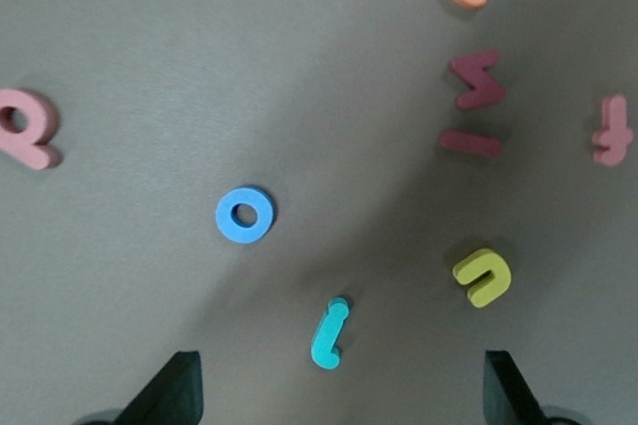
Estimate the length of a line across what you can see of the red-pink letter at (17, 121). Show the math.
Actual span ≈ 2.9 cm
Edges: (17, 89), (17, 160)
Span in the image = 160 - 89 = 71 px
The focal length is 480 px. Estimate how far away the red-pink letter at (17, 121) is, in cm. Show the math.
Distance from the camera = focal length * actual span / span in the image = 480 * 2.9 / 71 = 19.6 cm
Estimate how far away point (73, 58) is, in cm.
19.8
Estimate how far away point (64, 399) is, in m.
0.215
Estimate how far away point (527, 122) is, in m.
0.230
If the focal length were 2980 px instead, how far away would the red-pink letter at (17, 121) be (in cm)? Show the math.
Distance from the camera = focal length * actual span / span in the image = 2980 * 2.9 / 71 = 121.7 cm
